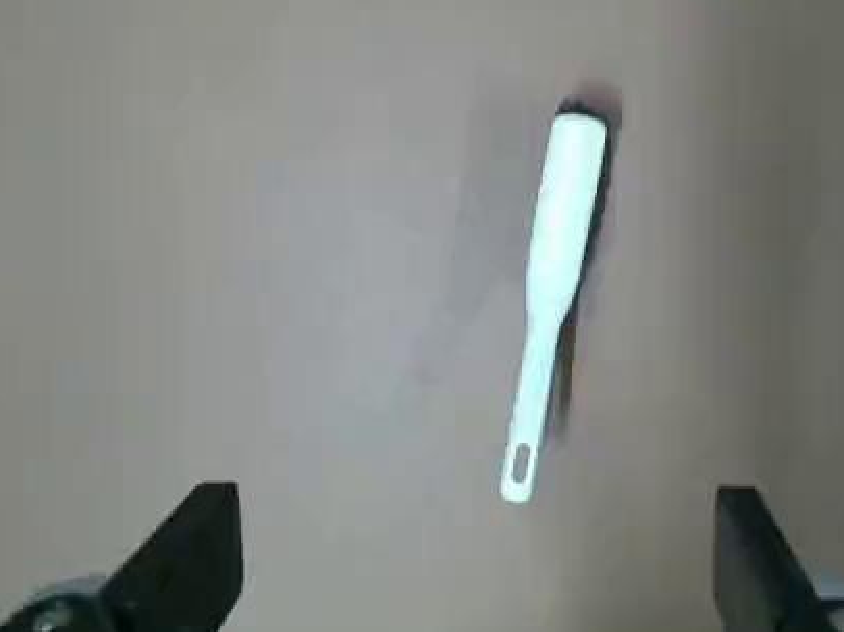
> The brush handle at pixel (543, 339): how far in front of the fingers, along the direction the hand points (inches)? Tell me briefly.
About 16.6 inches along the axis.
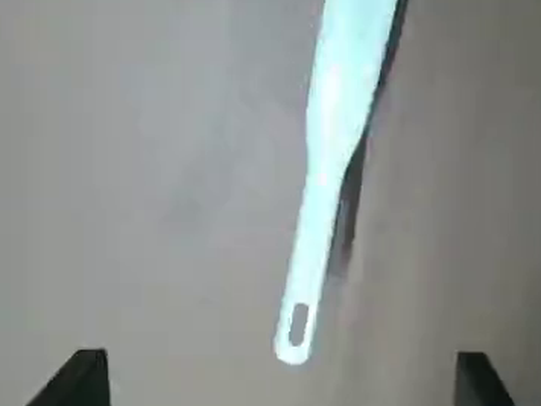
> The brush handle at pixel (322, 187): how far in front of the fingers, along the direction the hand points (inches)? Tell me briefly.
About 8.5 inches along the axis.
